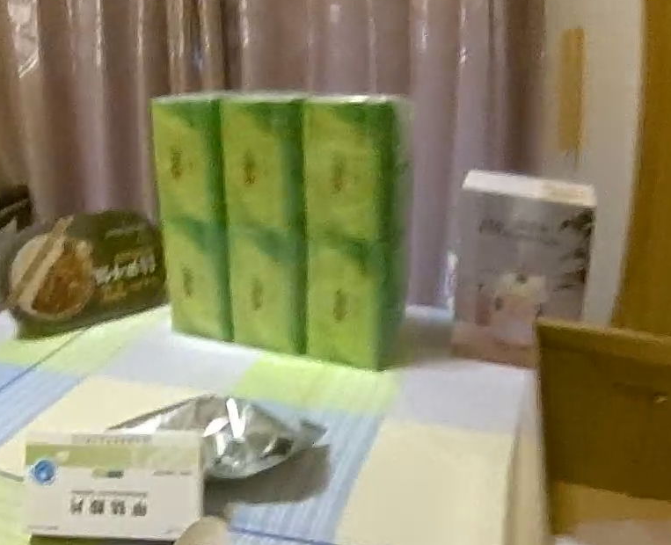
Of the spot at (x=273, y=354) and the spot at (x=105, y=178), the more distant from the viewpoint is the spot at (x=105, y=178).
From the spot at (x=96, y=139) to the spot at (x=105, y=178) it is 112 mm.
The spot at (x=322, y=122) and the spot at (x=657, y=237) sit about 432 mm from each other.
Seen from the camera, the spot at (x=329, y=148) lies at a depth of 590 mm.
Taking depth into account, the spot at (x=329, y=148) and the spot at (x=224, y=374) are 236 mm apart.
